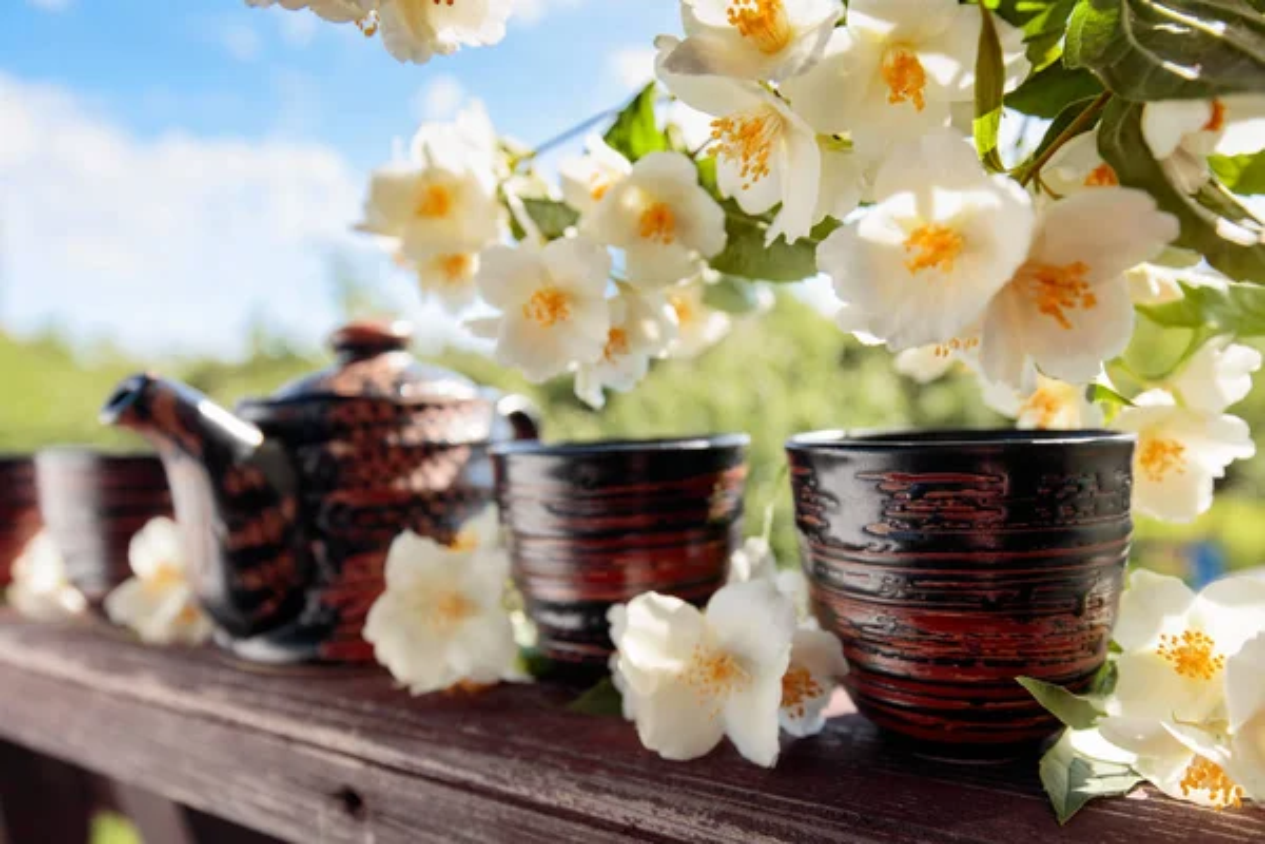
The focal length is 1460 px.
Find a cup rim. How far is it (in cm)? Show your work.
Location: (947, 437)
Endpoints: (787, 442), (1133, 437)
Span in pixels = sqrt((1133 - 787)^2 + (442 - 437)^2) = 346 px
Physical span: about 8.5 cm
Distance = focal length * physical span / span in pixels = 1460 * 8.5 / 346 = 35.9 cm
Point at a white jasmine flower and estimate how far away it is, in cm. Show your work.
Location: (930, 243)
Endpoints: (869, 330), (983, 171)
Span in pixels = sqrt((983 - 869)^2 + (330 - 171)^2) = 196 px
Physical span: about 3.9 cm
Distance = focal length * physical span / span in pixels = 1460 * 3.9 / 196 = 29.1 cm
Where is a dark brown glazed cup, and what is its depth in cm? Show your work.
Location: (964, 570)
Endpoints: (804, 435), (1086, 684)
Span in pixels = sqrt((1086 - 804)^2 + (684 - 435)^2) = 376 px
Physical span: about 8.5 cm
Distance = focal length * physical span / span in pixels = 1460 * 8.5 / 376 = 33.0 cm
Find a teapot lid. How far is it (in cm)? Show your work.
Location: (374, 372)
Endpoints: (245, 404), (471, 380)
Span in pixels = sqrt((471 - 245)^2 + (404 - 380)^2) = 227 px
Physical span: about 7.5 cm
Distance = focal length * physical span / span in pixels = 1460 * 7.5 / 227 = 48.2 cm
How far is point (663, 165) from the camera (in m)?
0.366
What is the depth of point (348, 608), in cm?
46.4
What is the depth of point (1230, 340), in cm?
36.7
